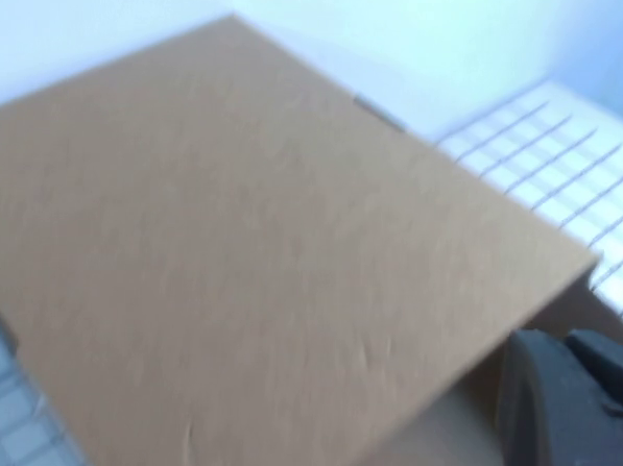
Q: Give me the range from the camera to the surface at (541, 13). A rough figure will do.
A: About 32 inches.
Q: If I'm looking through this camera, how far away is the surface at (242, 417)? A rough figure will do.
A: About 12 inches.
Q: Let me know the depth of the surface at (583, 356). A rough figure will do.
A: About 4 inches.
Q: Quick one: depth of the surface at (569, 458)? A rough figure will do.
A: About 3 inches.
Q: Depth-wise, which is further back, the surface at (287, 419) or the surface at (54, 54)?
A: The surface at (54, 54).
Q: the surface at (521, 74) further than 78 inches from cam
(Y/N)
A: N.
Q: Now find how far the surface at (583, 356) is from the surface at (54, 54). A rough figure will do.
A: About 19 inches.
